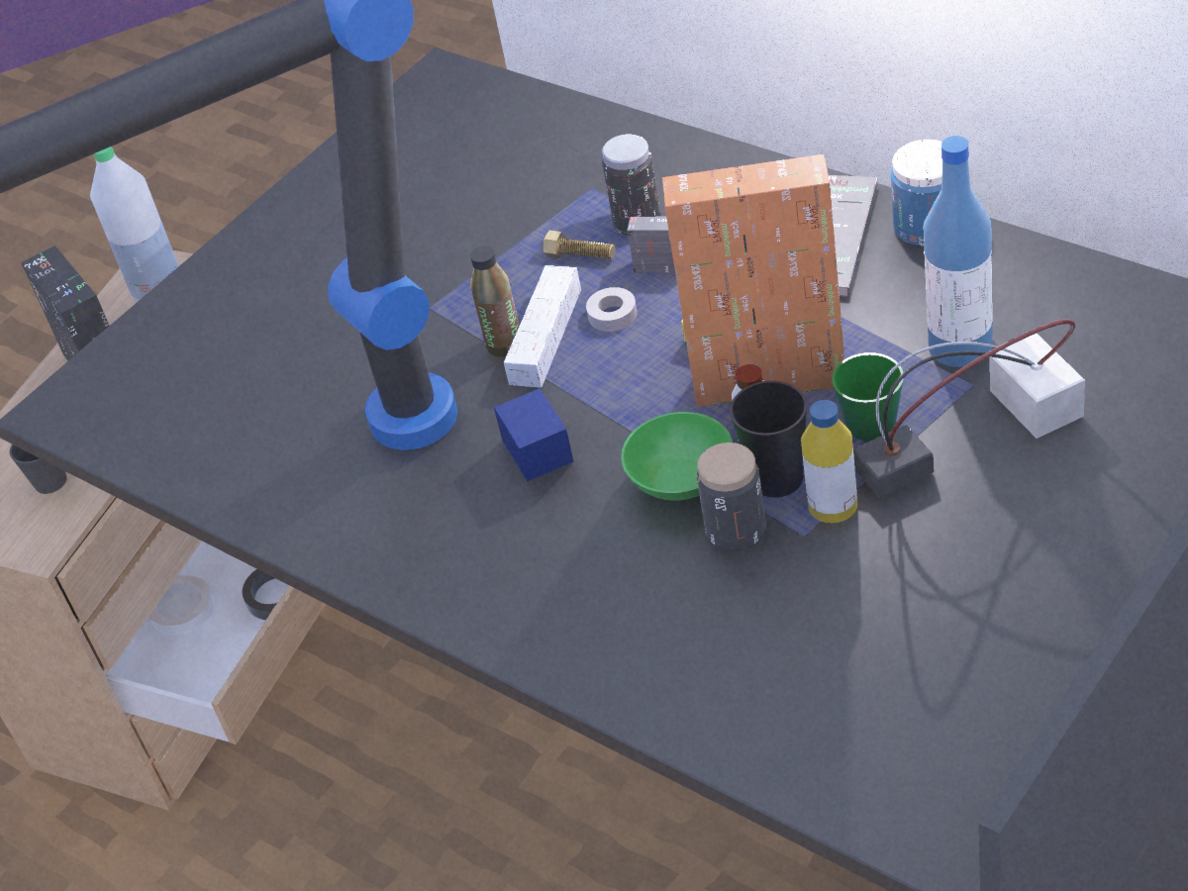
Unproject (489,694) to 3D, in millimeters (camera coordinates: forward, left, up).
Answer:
(3328, 174, -415)

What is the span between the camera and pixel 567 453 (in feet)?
7.693

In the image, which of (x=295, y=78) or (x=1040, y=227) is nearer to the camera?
(x=1040, y=227)

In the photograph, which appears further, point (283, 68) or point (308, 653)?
point (308, 653)

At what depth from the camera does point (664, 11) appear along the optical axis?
2898mm

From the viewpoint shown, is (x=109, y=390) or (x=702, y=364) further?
(x=109, y=390)

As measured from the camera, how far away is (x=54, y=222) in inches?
175.39

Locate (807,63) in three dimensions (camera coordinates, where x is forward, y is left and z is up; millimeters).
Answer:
(2793, -299, 534)

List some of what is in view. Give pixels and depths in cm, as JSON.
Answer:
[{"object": "bolt", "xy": [574, 247], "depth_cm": 260.5}]

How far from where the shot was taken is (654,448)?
7.649ft

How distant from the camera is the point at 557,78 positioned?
3146mm

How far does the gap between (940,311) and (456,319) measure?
63.0cm

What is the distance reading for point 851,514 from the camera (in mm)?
2230

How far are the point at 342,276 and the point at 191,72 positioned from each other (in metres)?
0.326

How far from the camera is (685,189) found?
2189mm

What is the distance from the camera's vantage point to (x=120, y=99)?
207.3 centimetres

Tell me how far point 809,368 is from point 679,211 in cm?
28.8

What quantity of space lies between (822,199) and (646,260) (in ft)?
1.405
